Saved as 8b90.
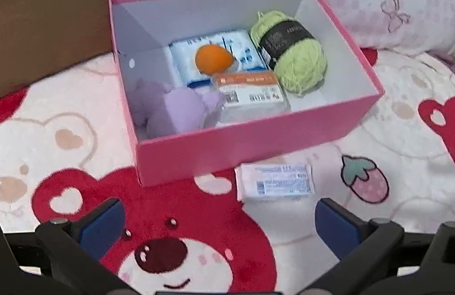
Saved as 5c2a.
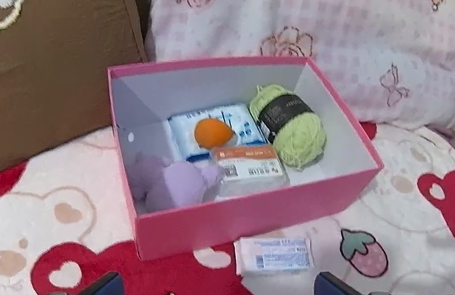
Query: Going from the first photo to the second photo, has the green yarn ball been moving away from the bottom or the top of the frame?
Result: The top
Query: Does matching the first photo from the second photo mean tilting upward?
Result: No
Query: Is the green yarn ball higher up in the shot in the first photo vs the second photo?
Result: Yes
